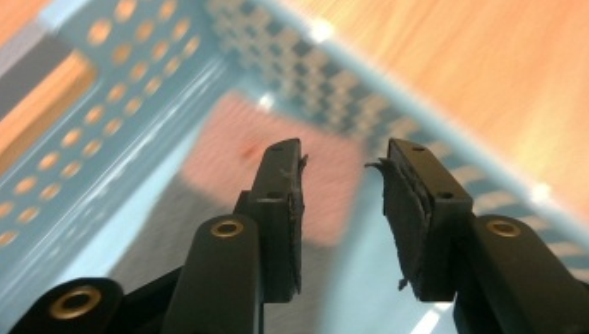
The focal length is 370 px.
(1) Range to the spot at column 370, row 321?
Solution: 19.4 centimetres
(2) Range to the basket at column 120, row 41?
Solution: 17.2 centimetres
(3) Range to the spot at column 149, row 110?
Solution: 21.3 centimetres
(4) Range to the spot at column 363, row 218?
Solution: 20.6 centimetres
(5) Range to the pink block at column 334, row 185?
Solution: 20.9 centimetres
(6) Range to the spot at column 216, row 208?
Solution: 21.2 centimetres
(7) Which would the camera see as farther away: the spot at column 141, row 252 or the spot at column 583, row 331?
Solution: the spot at column 141, row 252
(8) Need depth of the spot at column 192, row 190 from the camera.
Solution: 21.5 centimetres
